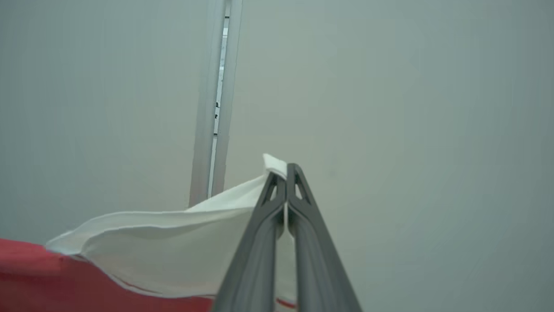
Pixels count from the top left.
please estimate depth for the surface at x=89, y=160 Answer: 498 millimetres
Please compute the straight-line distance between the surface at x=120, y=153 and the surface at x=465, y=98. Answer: 748 millimetres
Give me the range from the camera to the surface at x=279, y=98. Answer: 497 millimetres
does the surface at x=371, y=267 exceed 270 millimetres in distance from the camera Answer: yep
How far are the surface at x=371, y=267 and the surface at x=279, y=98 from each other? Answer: 424 millimetres
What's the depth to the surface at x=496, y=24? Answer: 440 millimetres
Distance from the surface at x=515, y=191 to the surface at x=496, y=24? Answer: 349 millimetres
